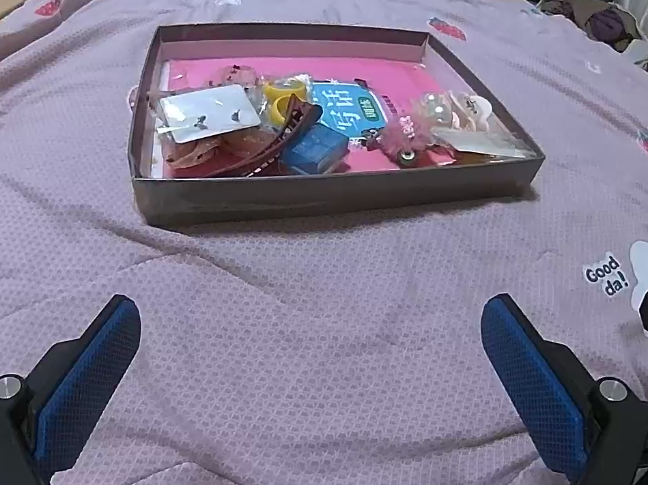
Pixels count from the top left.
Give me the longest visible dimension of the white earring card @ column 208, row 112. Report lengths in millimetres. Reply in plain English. Taking its longest dimension, the white earring card @ column 208, row 112 measures about 70 millimetres.
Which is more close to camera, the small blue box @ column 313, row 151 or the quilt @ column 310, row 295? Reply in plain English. The small blue box @ column 313, row 151 and the quilt differ in depth, and the closer of them is the quilt.
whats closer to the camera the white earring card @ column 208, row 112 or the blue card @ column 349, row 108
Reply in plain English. The white earring card @ column 208, row 112 and the blue card @ column 349, row 108 differ in depth, and the closer of them is the white earring card.
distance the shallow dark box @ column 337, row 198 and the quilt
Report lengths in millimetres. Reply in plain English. Taking depth into account, the shallow dark box @ column 337, row 198 and the quilt are 65 millimetres apart.
